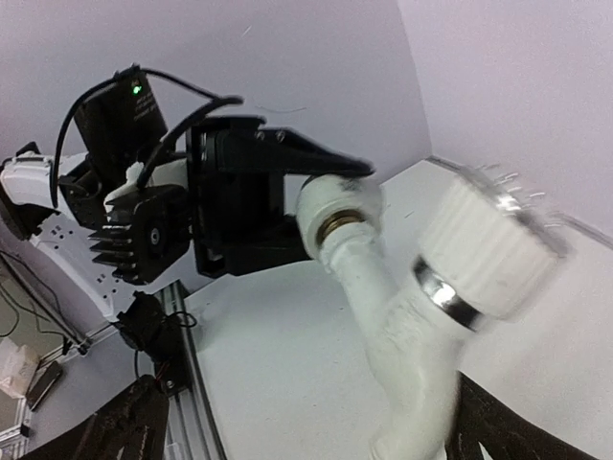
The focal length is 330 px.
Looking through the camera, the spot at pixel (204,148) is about 7.2 inches away.
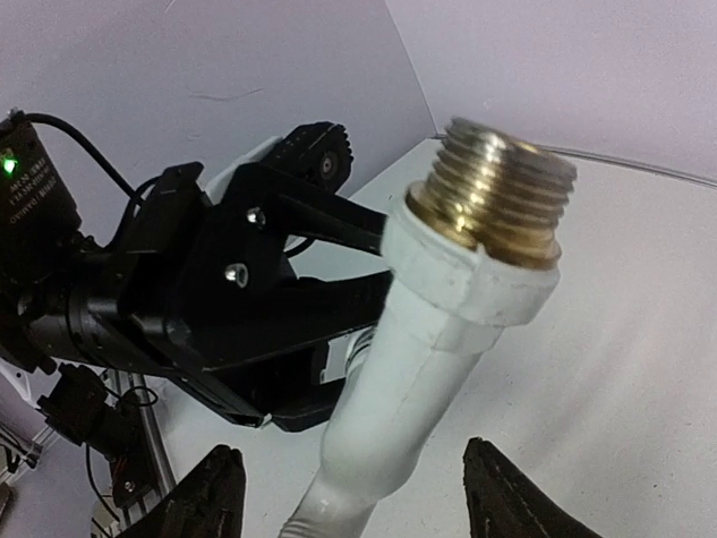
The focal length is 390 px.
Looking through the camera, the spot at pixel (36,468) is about 18.4 inches away.
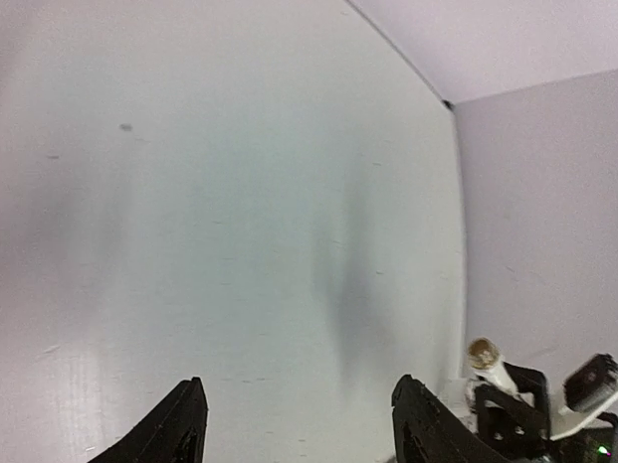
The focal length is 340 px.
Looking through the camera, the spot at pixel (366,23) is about 19.8 inches away.
